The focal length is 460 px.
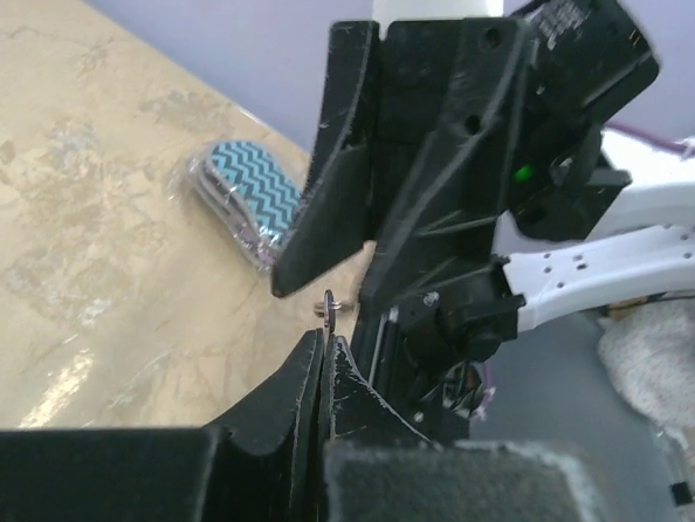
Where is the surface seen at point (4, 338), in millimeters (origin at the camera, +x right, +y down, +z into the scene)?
(-243, 55, 320)

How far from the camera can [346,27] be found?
0.19 metres

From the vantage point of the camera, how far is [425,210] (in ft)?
0.52

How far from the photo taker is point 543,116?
0.25 m

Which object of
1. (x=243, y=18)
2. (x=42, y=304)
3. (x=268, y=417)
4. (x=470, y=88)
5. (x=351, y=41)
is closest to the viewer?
(x=268, y=417)

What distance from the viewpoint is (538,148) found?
0.27 metres

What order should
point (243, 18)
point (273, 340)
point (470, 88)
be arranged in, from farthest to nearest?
point (243, 18) → point (273, 340) → point (470, 88)

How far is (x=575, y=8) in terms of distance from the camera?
8.69 inches

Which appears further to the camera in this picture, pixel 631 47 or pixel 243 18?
pixel 243 18

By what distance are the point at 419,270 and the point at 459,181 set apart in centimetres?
3.6

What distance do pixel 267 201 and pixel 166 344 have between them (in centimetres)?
17.1

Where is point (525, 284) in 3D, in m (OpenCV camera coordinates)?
(0.166, 0.022, 0.422)

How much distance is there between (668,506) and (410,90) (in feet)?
2.45

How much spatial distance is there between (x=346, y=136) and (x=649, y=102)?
23.74 inches

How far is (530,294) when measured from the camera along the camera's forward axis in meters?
0.42

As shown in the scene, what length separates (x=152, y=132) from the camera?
1.694ft

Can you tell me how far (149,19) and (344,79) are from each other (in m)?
0.57

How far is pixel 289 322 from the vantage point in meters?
0.47

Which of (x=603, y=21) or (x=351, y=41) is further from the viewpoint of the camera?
(x=603, y=21)

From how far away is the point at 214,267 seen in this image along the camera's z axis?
456mm

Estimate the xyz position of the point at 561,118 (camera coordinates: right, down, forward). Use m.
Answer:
(0.117, -0.078, 0.248)

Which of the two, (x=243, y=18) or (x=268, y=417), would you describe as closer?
(x=268, y=417)

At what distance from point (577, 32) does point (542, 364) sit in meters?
0.54
